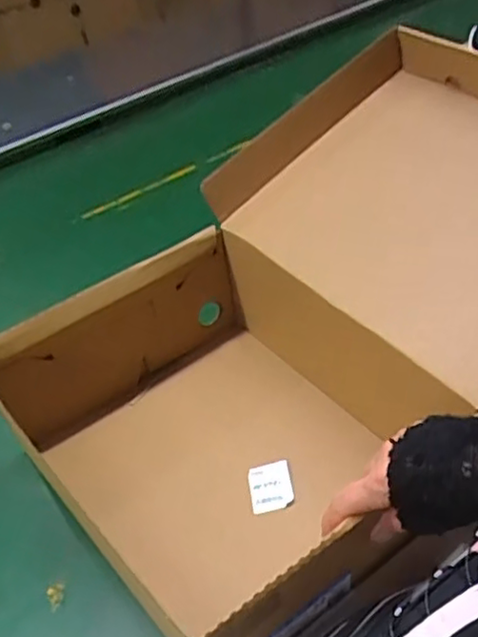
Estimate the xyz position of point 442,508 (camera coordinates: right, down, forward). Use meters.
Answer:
(0.118, 0.110, 0.357)

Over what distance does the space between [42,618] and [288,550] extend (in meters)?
0.194

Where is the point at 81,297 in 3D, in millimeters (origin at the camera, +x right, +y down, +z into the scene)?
(-130, -15, 578)

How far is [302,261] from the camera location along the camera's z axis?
55.9 cm

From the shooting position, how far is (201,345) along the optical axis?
682 millimetres

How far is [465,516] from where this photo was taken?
1.176 feet

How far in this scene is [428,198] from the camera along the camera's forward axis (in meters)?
0.575

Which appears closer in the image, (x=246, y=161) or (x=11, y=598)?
(x=11, y=598)

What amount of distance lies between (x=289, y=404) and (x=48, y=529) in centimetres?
23.7

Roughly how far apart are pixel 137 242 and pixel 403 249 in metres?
0.474

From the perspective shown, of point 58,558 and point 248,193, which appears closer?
point 58,558

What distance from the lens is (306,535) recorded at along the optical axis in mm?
504

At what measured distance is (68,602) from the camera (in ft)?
1.635

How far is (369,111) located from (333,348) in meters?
0.244

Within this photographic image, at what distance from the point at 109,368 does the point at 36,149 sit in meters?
0.519

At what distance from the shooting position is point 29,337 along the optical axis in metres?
0.565

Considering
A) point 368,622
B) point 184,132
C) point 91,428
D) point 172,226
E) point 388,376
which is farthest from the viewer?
point 184,132

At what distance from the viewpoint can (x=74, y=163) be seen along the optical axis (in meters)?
1.045

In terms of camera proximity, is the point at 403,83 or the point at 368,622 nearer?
the point at 368,622

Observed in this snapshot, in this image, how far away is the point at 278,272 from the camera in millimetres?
578

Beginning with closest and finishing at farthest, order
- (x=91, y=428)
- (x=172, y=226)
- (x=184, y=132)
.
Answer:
(x=91, y=428) < (x=172, y=226) < (x=184, y=132)

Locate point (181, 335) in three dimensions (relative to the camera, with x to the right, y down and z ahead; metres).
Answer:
(-0.056, 0.019, 0.664)

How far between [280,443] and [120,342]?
0.174 meters
